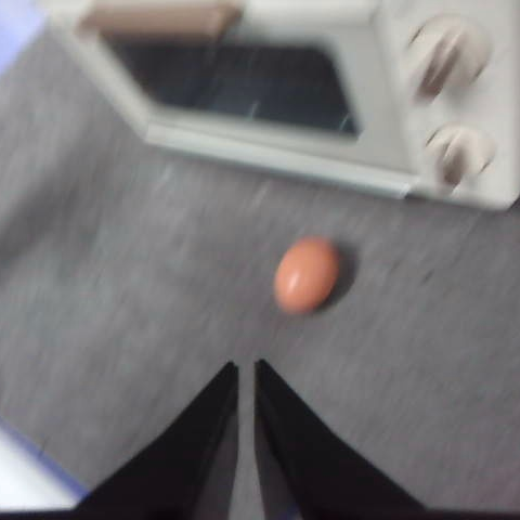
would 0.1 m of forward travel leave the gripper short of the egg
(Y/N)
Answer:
Y
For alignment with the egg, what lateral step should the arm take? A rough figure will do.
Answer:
right by 0.04 m
